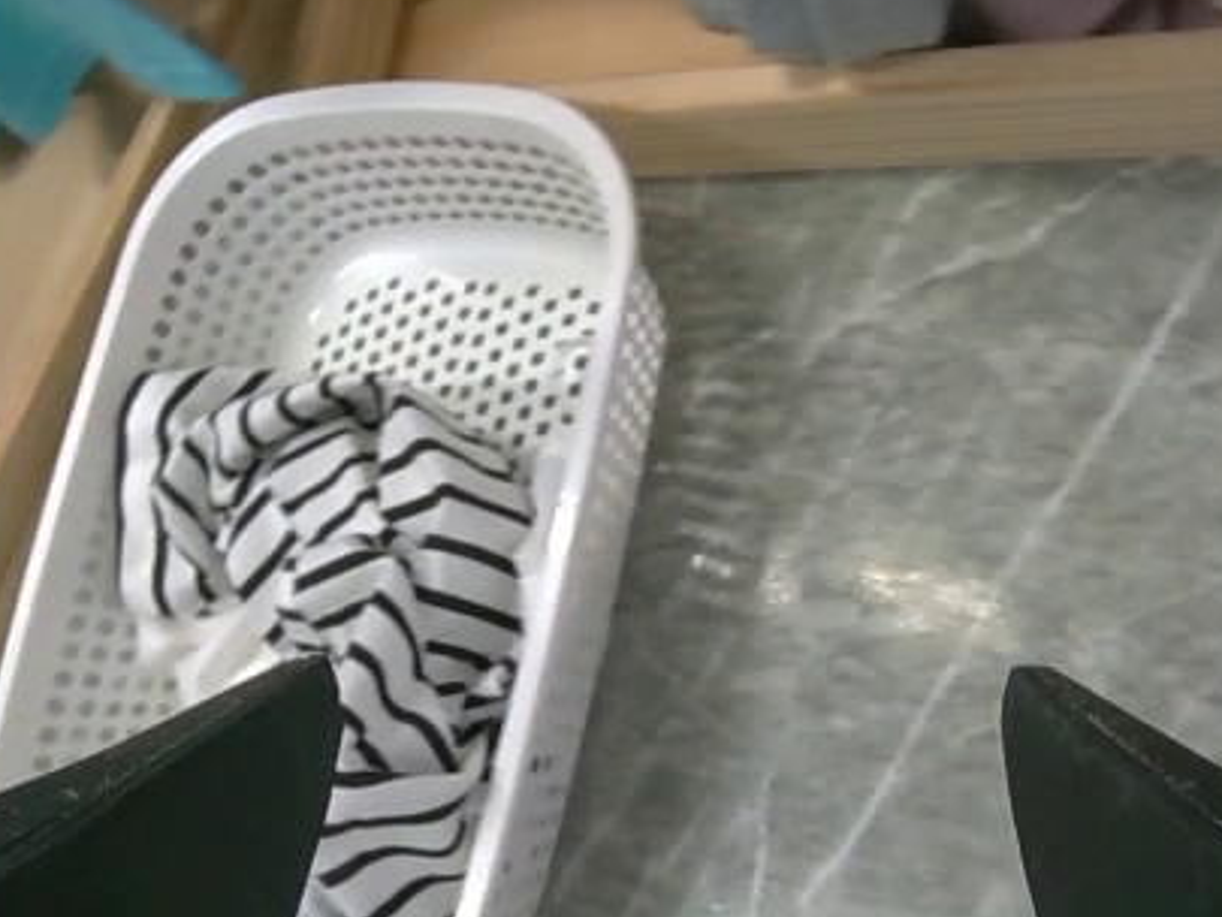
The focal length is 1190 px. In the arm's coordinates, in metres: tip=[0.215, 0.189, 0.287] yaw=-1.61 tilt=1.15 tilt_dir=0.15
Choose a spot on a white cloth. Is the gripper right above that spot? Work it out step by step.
White cloth: at (324, 517)
Going straight down, the gripper lands at: (1029, 785)
Offset right in the image ≈ -0.229 m
Offset up in the image ≈ 0.096 m
Image right, in the arm's axes = (cos(yaw), sin(yaw)) = (cos(-1.61), sin(-1.61)) = (-0.039, -0.999)
Image up, in the arm's axes = (-sin(yaw), cos(yaw)) = (0.999, -0.039)
Move = offset right · image right + offset up · image up = -0.229 · (-0.039, -0.999) + 0.096 · (0.999, -0.039) = (0.105, 0.225) m
New position = tip + move = (0.215, 0.189) + (0.105, 0.225) = (0.320, 0.414) m
Length of the move = √(0.105² + 0.225²) = 0.248 m
Lined up (within 0.02 m)? 0.248 ≥ 0.02, so no
